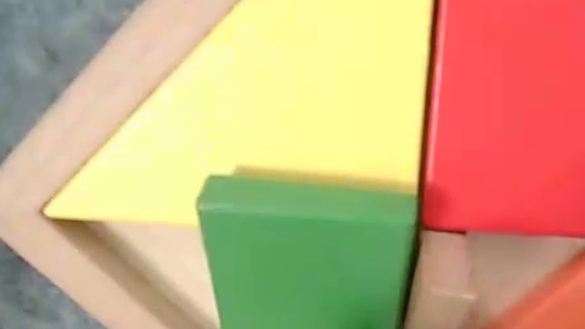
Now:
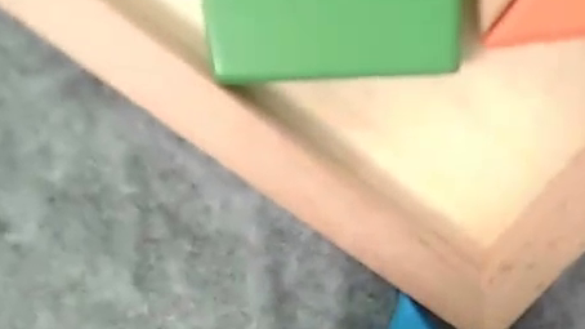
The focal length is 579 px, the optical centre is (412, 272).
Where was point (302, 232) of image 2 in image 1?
out of view
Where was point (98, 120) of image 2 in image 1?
out of view
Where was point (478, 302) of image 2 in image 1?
out of view
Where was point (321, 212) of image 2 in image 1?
out of view
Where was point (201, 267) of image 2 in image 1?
out of view
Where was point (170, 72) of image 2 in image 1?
out of view
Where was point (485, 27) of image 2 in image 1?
out of view
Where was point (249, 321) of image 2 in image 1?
out of view
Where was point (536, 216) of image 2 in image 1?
out of view
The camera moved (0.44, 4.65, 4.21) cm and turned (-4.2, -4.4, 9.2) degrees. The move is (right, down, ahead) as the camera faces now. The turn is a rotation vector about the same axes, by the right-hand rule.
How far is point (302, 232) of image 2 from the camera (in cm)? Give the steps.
In image 1: out of view, so can't triangulate
Estimated depth ≈ 10.3 cm
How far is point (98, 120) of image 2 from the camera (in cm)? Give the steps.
In image 1: out of view, so can't triangulate
Estimated depth ≈ 9.5 cm
